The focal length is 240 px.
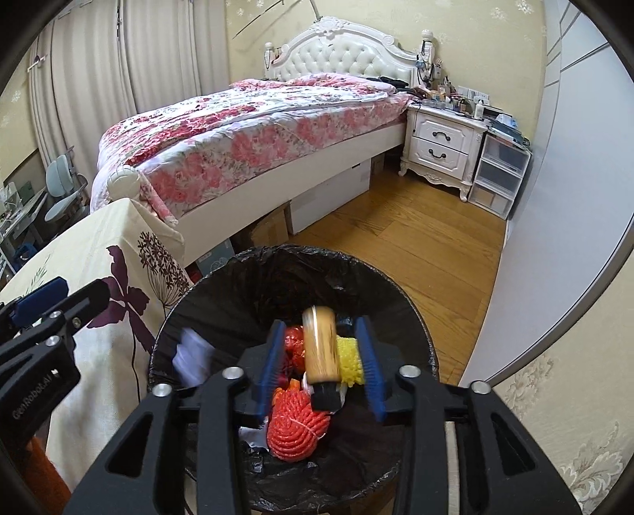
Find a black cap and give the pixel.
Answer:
[325,397]

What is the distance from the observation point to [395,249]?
109.6cm

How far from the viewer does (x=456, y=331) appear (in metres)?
0.78

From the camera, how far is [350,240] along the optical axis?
1143 millimetres

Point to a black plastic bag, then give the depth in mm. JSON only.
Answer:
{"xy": [253, 285], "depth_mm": 287}

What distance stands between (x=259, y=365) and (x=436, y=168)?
167.3 cm

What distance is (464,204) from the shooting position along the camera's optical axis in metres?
1.38

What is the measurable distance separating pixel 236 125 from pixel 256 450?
2.548ft

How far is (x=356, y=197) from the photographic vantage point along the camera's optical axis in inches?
55.33

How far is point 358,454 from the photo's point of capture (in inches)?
6.25

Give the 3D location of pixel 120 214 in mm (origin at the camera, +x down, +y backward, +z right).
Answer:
(-74, -253, -283)

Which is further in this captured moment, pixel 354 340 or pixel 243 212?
pixel 243 212

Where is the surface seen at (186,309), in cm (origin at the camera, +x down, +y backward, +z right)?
(4.8, -23.4, -14.6)

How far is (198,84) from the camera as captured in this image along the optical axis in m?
2.02

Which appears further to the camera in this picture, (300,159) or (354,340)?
(300,159)

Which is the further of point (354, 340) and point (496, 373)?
point (496, 373)

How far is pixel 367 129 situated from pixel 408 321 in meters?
1.17

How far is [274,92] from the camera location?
113.2cm

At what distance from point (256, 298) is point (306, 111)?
2.623 ft
